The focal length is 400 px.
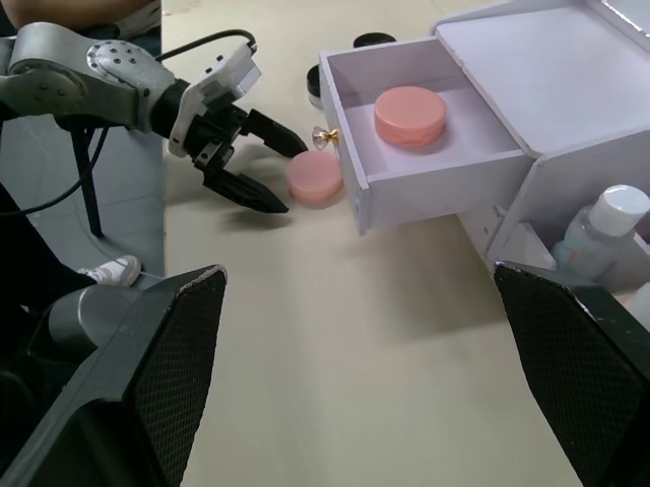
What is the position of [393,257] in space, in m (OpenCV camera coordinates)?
(0.055, 0.013, 0.331)

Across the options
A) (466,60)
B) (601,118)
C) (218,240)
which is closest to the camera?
(601,118)

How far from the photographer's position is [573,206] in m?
0.265

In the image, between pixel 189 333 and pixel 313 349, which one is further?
pixel 313 349

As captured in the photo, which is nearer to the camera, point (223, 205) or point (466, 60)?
point (466, 60)

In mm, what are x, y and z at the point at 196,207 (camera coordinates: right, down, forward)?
(-120, -32, 366)

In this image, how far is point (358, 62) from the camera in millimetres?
309

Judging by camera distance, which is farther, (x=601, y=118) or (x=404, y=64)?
(x=404, y=64)

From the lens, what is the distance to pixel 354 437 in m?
0.254

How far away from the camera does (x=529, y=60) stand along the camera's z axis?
0.279 m

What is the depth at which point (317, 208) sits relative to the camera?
0.363 meters

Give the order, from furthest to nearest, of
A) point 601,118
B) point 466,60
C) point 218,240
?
1. point 218,240
2. point 466,60
3. point 601,118

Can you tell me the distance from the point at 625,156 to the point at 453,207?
105 millimetres

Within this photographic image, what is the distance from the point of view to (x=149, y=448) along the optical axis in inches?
2.40

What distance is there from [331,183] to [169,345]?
312mm

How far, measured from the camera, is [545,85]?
0.261m

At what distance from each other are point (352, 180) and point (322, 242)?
0.325ft

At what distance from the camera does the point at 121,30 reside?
0.874m

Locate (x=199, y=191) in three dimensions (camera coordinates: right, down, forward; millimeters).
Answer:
(-121, -48, 376)

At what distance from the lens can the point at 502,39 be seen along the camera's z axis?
29.5 centimetres

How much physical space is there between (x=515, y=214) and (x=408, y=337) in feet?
0.370

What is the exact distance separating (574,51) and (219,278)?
30.9 centimetres

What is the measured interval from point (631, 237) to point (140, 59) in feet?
1.232
